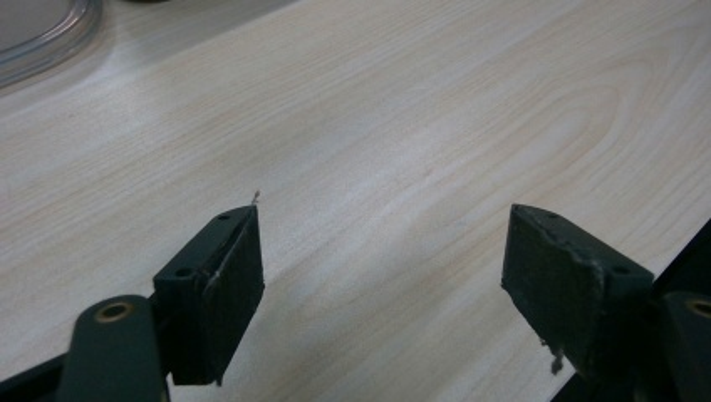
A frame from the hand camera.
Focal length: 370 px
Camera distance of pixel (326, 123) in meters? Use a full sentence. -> Relative to the camera, pixel (326, 123) sits at a depth of 0.151 metres.
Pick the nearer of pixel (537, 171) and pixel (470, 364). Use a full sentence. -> Of the two, pixel (537, 171) and pixel (470, 364), the one nearest the camera is pixel (470, 364).
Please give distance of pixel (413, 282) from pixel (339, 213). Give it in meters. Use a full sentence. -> Pixel (413, 282) and pixel (339, 213) are 0.036 metres apart.
